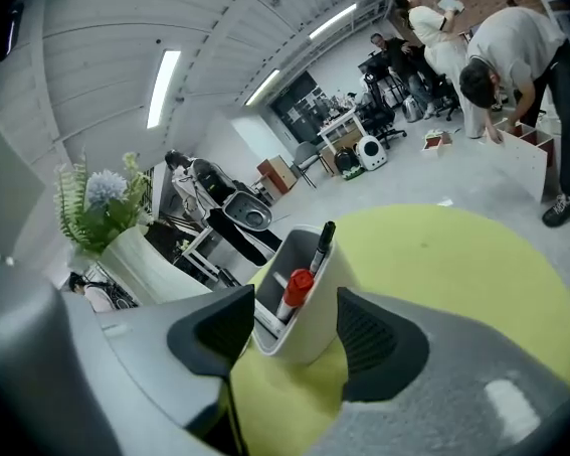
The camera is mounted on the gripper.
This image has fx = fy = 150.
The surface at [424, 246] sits 13.5cm from the camera.
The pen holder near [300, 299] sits 11.9cm from the camera.
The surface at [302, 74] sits 309.0cm from the camera.
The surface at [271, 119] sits 413.1cm from the camera.
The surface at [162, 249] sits 333.5cm from the camera.
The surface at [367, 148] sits 151.6cm from the camera.
